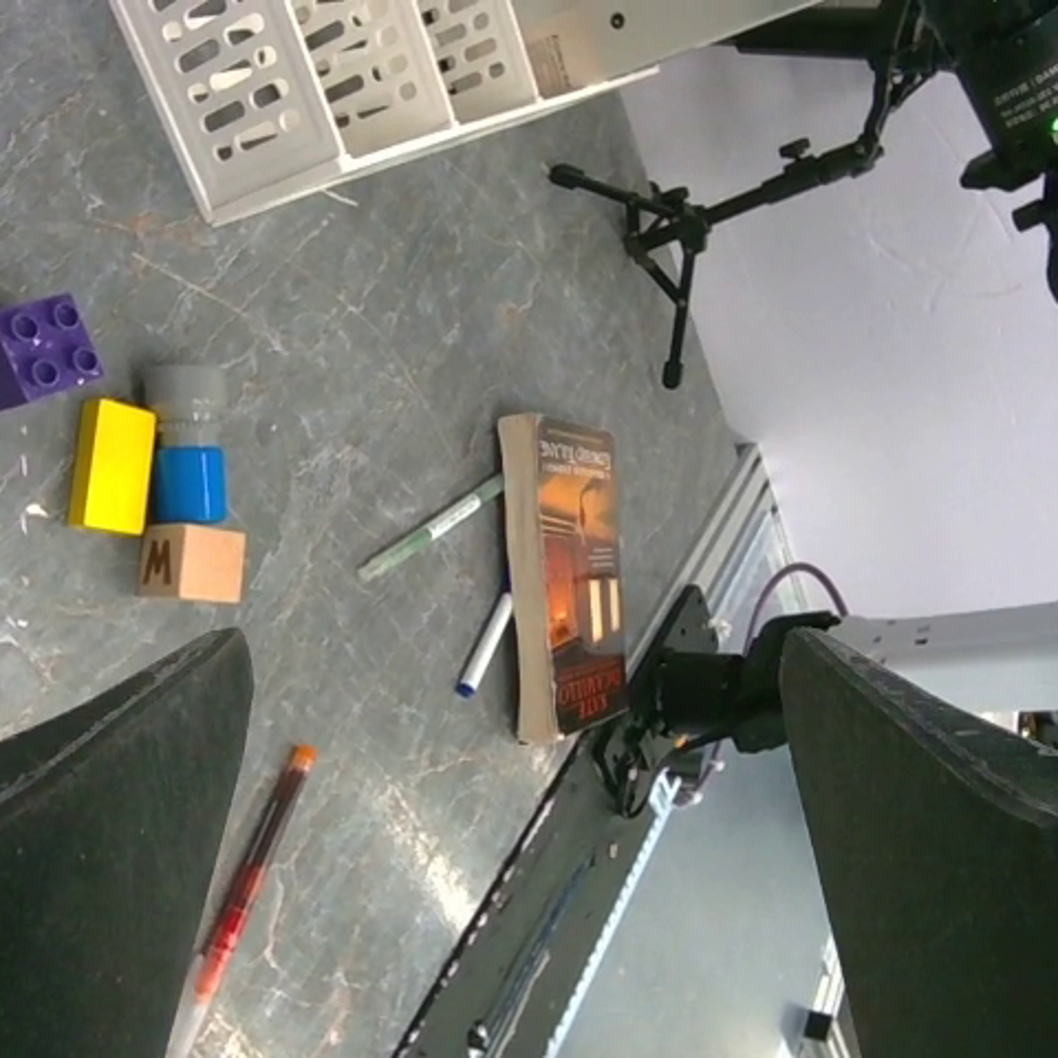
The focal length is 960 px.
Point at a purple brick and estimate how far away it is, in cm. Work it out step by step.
Pixel: (20, 351)
Opposite edges: (5, 309), (35, 399)
Apparent span = √((35 - 5)² + (399 - 309)²) = 95 px
Physical span ≈ 3.0 cm
Depth = focal length × physical span / apparent span = 960 × 3.0 / 95 = 30.3 cm
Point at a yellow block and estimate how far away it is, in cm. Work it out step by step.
Pixel: (117, 424)
Opposite edges: (104, 529), (122, 405)
Apparent span = √((122 - 104)² + (529 - 405)²) = 125 px
Physical span ≈ 4.9 cm
Depth = focal length × physical span / apparent span = 960 × 4.9 / 125 = 37.6 cm
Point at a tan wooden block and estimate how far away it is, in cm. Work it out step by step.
Pixel: (190, 552)
Opposite edges: (142, 559), (243, 566)
Apparent span = √((243 - 142)² + (566 - 559)²) = 101 px
Physical span ≈ 4.0 cm
Depth = focal length × physical span / apparent span = 960 × 4.0 / 101 = 38.0 cm
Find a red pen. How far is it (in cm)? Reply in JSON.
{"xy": [247, 882], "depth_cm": 41.7}
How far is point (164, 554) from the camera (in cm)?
38.1
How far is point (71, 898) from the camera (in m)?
0.089
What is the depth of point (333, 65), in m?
0.441
